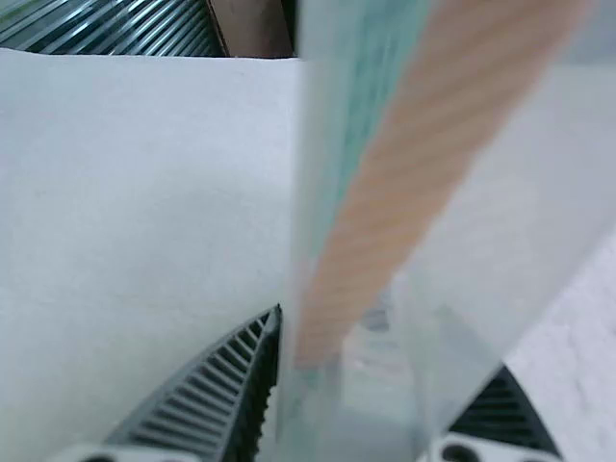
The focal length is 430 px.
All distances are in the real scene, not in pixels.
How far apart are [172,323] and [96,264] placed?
0.256 ft

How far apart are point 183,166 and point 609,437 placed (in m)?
0.30

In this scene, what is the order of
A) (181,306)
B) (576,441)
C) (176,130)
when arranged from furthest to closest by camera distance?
(176,130), (181,306), (576,441)

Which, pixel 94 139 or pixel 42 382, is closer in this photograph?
pixel 42 382

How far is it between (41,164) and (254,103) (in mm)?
185

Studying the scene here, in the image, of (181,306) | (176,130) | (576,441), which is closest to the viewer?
(576,441)

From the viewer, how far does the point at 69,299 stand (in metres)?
0.26

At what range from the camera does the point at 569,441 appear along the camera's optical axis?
0.17 meters

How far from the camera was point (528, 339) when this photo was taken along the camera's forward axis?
20.1cm

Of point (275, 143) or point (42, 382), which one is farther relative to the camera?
point (275, 143)

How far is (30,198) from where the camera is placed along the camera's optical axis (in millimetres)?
335

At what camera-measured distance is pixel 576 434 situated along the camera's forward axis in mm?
172

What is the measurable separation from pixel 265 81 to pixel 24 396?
0.30 meters

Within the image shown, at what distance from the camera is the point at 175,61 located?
45.6 cm

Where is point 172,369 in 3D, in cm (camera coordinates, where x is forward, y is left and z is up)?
(21.8, 6.7, -6.6)

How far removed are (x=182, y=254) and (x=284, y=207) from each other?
71mm

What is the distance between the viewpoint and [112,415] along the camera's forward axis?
0.681 ft

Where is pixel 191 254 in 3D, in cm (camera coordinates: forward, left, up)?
(27.0, 7.2, -1.1)

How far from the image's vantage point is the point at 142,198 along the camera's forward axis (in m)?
0.31

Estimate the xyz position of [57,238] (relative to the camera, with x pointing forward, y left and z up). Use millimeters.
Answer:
(299, 172, -1)

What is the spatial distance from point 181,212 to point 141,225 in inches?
1.11

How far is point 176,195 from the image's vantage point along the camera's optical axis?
12.21 inches
